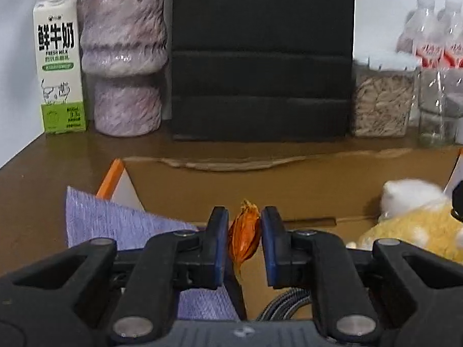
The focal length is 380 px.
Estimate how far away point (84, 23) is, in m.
0.511
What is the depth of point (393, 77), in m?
0.540
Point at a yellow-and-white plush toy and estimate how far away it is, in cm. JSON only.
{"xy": [423, 220], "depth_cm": 24.8}
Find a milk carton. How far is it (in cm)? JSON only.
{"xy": [58, 59], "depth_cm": 53.4}
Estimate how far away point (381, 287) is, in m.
0.084
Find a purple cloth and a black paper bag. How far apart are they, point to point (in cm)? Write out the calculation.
Purple cloth: at (127, 228), depth: about 22.3 cm
Black paper bag: at (262, 26), depth: about 51.6 cm
Difference across the image: about 22.0 cm
Depth difference = 51.6 - 22.3 = 29.3 cm
Distance = sqrt(difference across the image^2 + depth difference^2) = sqrt(22.0^2 + 29.3^2) = 36.6 cm
